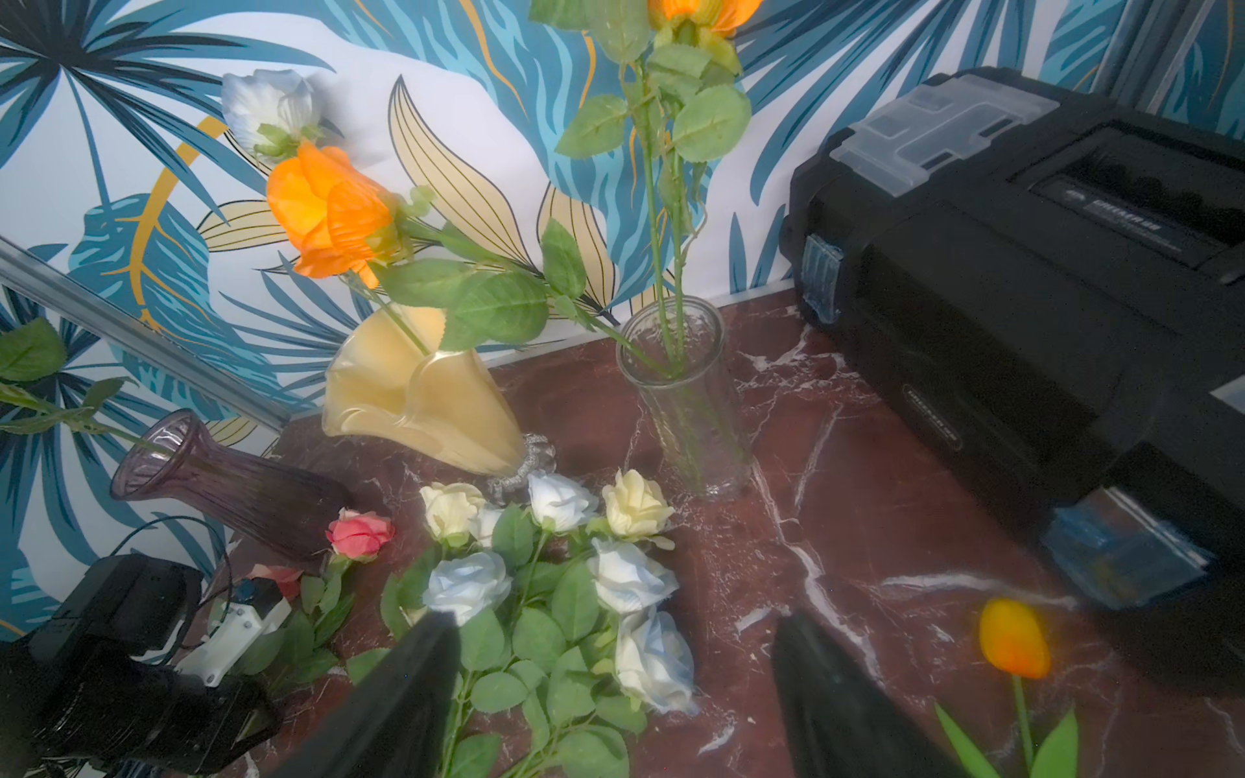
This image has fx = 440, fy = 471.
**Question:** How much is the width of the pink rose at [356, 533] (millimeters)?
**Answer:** Approximately 62 mm

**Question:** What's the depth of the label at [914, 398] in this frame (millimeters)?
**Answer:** Approximately 366 mm

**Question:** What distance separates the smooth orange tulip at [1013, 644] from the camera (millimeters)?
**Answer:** Approximately 290 mm

